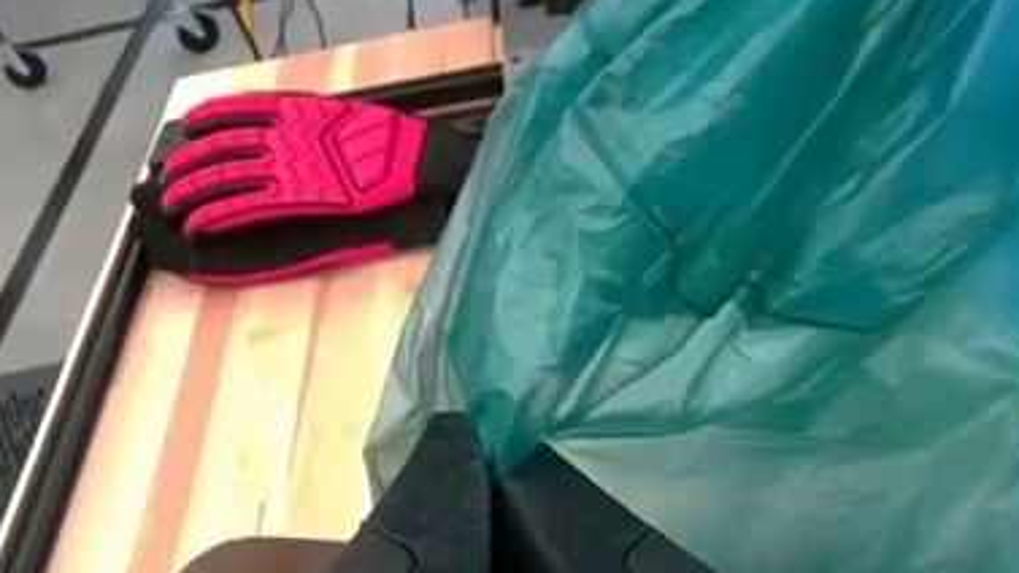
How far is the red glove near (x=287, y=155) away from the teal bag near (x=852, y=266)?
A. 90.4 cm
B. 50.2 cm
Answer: B.
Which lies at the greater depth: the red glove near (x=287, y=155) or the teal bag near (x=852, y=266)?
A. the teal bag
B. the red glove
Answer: B.
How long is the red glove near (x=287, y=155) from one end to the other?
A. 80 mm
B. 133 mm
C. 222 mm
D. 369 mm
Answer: C.
